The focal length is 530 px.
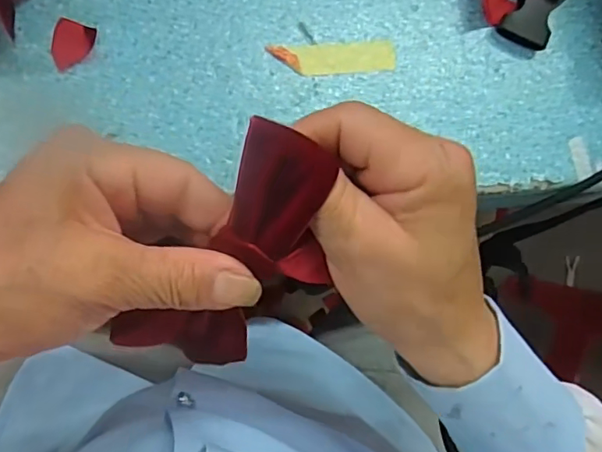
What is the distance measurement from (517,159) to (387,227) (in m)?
0.165

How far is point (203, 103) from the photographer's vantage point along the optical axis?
0.950ft

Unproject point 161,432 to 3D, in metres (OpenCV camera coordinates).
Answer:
(-0.069, 0.103, 0.262)

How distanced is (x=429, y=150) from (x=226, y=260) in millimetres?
81

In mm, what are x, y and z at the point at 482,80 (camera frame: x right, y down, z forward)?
(105, -85, 319)

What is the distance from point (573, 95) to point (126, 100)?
0.855 feet

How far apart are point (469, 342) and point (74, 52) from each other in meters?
0.241

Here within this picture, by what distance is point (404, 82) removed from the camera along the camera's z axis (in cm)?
31.0

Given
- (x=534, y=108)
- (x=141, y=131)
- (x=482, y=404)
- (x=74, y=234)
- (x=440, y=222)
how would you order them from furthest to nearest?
(x=534, y=108) → (x=141, y=131) → (x=482, y=404) → (x=440, y=222) → (x=74, y=234)

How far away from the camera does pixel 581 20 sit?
331 mm

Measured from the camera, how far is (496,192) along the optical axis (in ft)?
1.034

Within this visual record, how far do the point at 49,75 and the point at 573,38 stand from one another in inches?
11.97

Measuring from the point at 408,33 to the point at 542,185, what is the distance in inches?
4.62

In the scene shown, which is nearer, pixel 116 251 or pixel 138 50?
pixel 116 251

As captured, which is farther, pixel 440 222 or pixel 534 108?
pixel 534 108

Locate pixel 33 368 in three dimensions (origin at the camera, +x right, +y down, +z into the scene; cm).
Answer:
(-19.3, 10.2, 37.4)

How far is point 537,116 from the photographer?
0.324m

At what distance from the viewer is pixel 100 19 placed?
28.3cm

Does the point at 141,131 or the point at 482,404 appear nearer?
the point at 482,404

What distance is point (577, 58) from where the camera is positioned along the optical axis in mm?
330

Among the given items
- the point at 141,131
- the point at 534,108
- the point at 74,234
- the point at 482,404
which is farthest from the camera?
the point at 534,108

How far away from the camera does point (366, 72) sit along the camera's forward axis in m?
0.306

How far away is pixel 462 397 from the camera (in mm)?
221
